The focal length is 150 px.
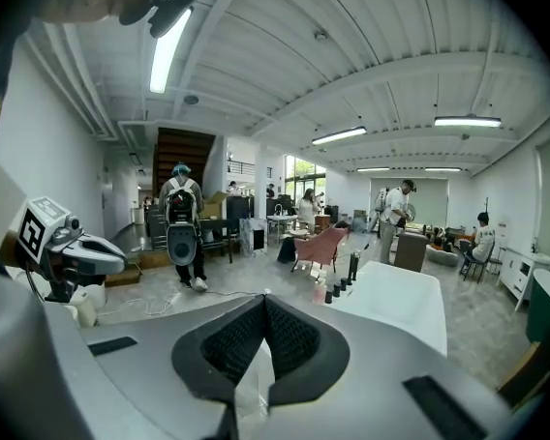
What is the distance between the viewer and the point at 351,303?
835 mm

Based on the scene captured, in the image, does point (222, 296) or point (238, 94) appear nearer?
point (222, 296)

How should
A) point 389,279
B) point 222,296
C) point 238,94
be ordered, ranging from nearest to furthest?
point 389,279 → point 222,296 → point 238,94

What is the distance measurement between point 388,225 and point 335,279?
4.543 feet

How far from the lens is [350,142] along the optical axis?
3.327 m

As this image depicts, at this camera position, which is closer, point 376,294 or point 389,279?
point 376,294

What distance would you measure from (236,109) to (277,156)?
3.213 m

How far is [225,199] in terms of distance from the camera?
10.593 feet

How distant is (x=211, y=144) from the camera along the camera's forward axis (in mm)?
3265

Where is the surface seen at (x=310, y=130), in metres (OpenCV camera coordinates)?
(0.853, -2.144, 3.152)

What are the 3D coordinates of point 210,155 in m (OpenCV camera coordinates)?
(-1.754, -1.807, 3.639)

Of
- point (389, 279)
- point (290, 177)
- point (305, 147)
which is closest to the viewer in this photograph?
point (389, 279)

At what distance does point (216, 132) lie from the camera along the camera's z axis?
2742mm

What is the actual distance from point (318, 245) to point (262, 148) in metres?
2.739

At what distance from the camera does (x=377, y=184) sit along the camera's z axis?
5194 millimetres

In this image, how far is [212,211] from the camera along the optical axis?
2.842 meters

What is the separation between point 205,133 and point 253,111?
4.700 feet

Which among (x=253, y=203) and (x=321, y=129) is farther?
(x=253, y=203)

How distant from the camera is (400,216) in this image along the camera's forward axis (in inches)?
83.66

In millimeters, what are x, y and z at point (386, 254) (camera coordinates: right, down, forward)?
(2114, 634, 2347)

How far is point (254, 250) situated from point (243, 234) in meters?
0.438

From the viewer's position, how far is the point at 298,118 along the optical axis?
2696 millimetres

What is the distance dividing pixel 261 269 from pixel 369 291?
1.886 m
